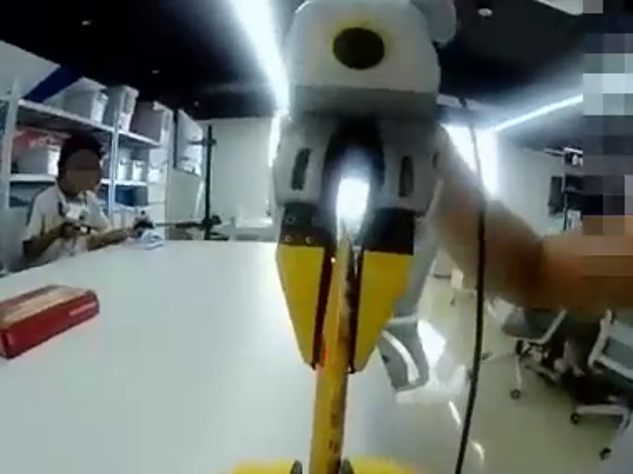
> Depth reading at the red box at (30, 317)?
The distance from the camera to the red box at (30, 317) is 0.41 m.
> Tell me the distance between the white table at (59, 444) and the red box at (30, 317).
The white table at (59, 444) and the red box at (30, 317) sit about 0.30 m from each other.
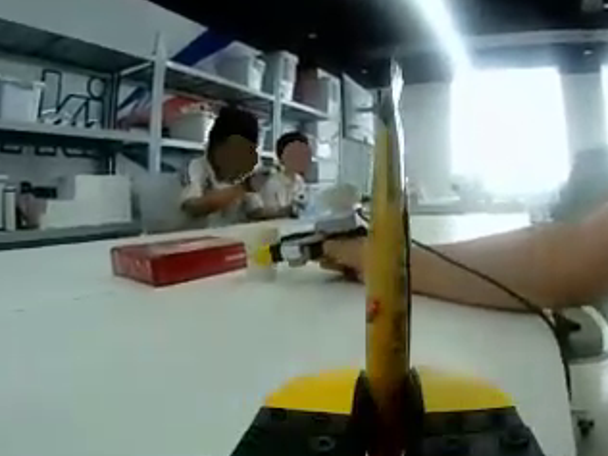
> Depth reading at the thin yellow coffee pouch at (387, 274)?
The distance from the camera to the thin yellow coffee pouch at (387, 274) is 0.10 m.
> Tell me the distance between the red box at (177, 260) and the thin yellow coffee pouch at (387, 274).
The red box at (177, 260) and the thin yellow coffee pouch at (387, 274) sit about 0.61 m from each other.
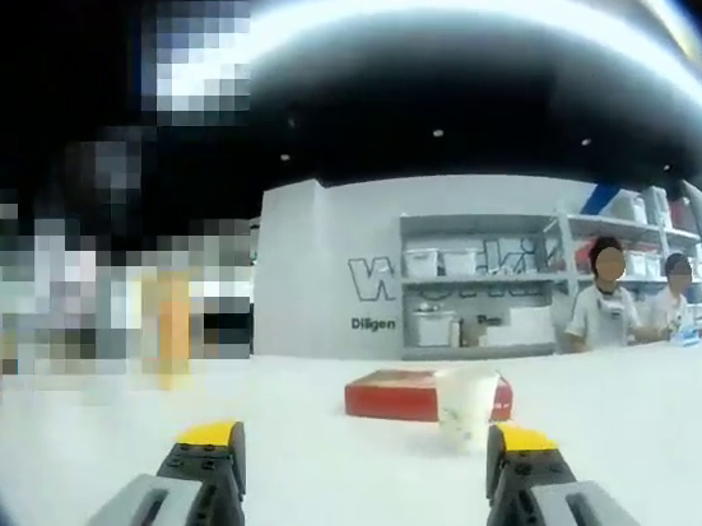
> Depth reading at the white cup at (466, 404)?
The distance from the camera to the white cup at (466, 404) is 0.21 m.
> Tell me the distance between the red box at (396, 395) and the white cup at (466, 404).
The red box at (396, 395) and the white cup at (466, 404) sit about 0.15 m from each other.
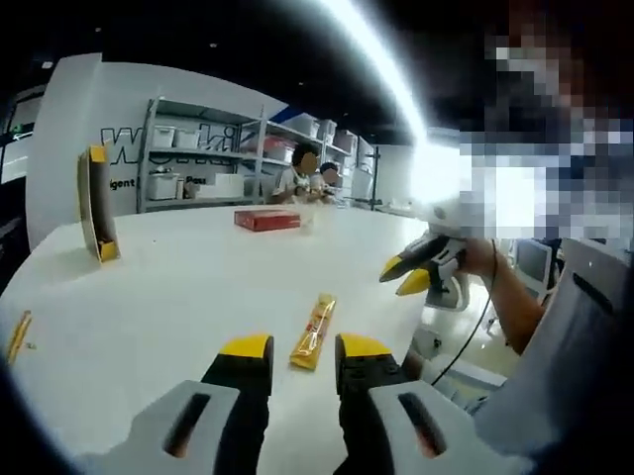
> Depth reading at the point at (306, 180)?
The distance from the camera to the point at (306, 180) is 1.88 m.
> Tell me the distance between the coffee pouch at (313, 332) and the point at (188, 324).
The coffee pouch at (313, 332) and the point at (188, 324) sit about 0.16 m from each other.
